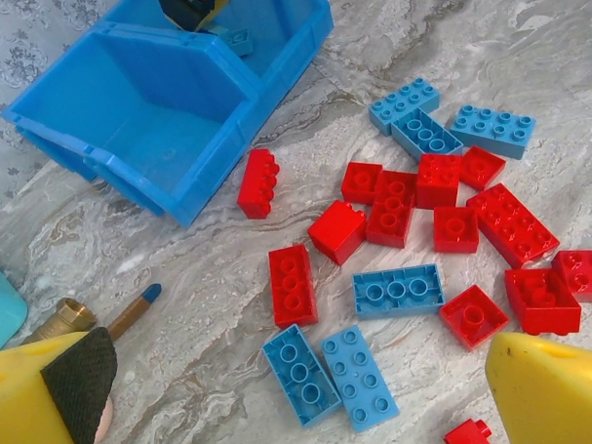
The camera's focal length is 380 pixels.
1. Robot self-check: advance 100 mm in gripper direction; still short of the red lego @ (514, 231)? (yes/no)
Yes
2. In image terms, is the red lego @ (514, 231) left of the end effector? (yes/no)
No
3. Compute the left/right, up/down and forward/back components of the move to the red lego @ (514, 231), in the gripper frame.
163 mm to the right, 64 mm down, 180 mm forward
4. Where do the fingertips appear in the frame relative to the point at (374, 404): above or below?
Above
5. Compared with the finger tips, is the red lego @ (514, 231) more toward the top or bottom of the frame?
Top
